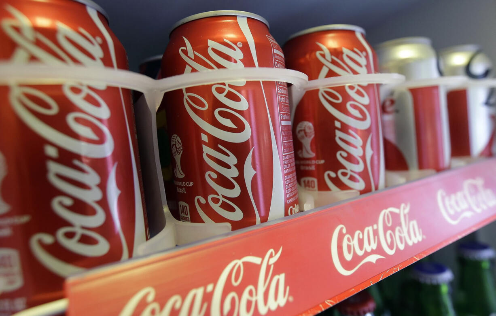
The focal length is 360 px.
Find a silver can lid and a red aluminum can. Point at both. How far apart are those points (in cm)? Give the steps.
Silver can lid: at (219, 13), depth: about 19.6 cm
Red aluminum can: at (228, 124), depth: about 18.3 cm
Difference across the image: about 6.1 cm
Depth difference = 19.6 - 18.3 = 1.3 cm
Straight-line distance = sqrt(difference across the image^2 + depth difference^2) = sqrt(6.1^2 + 1.3^2) = 6.2 cm
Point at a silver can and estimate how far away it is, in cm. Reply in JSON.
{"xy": [413, 109], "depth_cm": 29.0}
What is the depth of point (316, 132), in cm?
23.9
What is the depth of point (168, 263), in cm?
15.0
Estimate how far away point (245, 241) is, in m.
0.168
